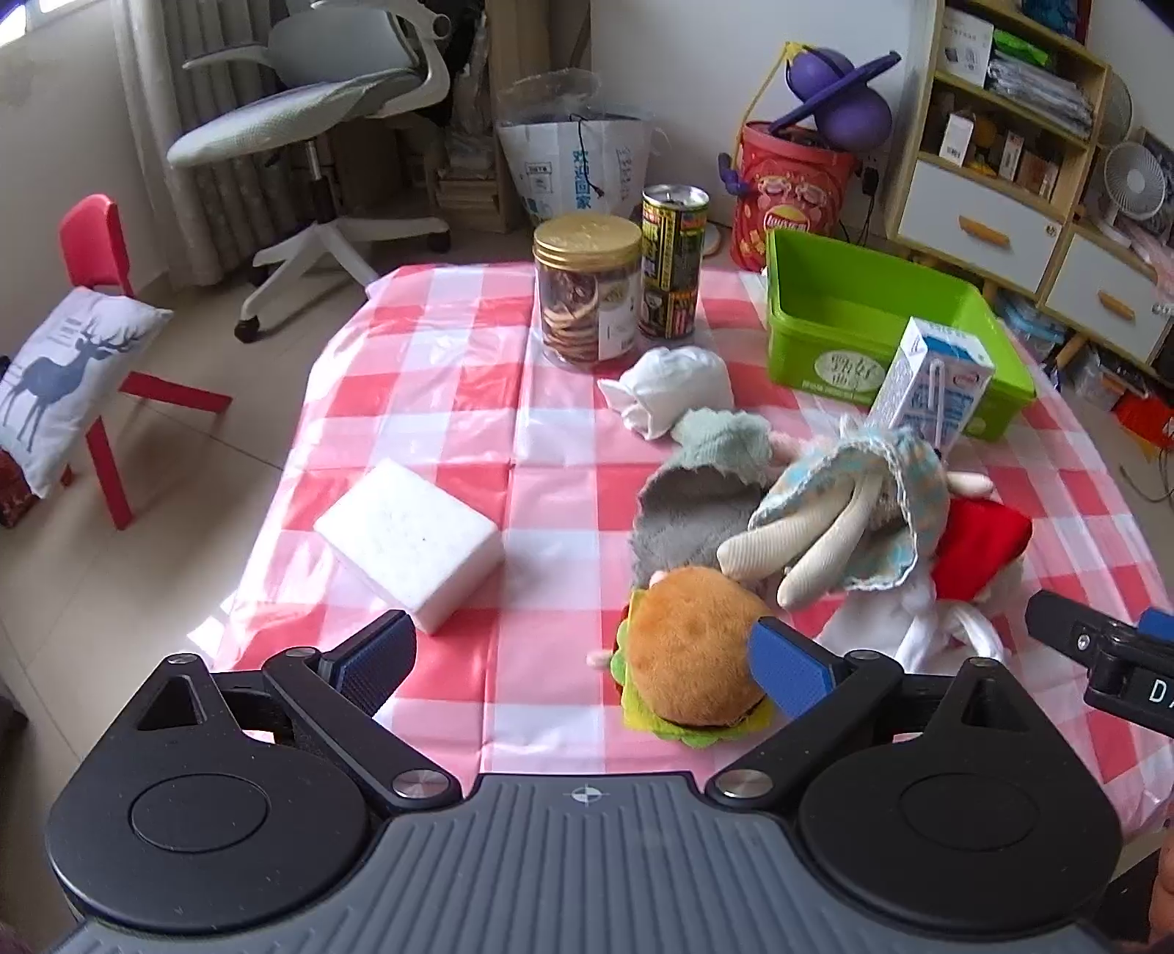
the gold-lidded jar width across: 8 cm
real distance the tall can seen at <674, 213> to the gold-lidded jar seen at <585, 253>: 8 cm
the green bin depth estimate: 52 cm
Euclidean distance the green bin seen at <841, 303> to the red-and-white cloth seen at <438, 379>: 42 cm
